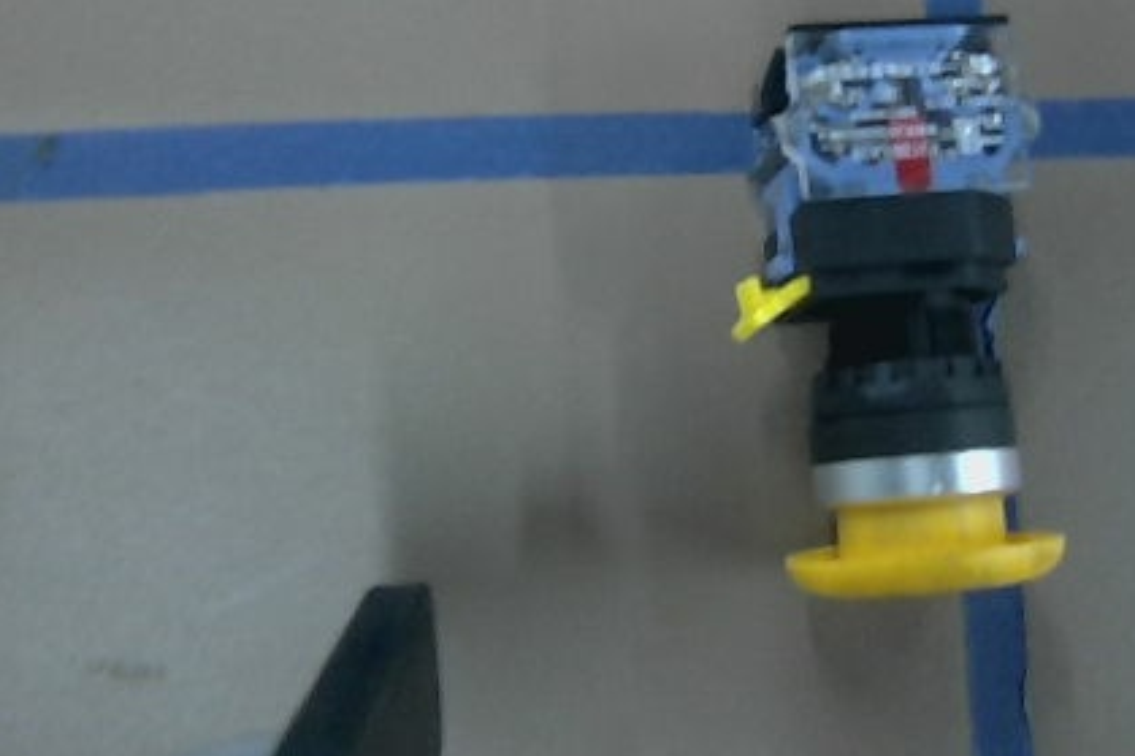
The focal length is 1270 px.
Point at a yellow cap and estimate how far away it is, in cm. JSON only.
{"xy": [908, 546], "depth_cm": 16.8}
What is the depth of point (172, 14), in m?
0.19
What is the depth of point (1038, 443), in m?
0.20
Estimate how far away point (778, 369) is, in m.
0.20
